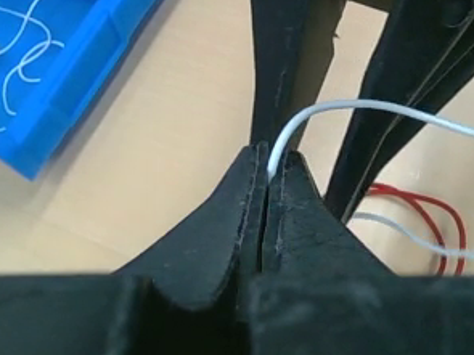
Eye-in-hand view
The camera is 36.2 cm above the work surface.
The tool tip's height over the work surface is 22.6 cm.
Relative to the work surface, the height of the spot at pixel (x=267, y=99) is 21.9 cm.
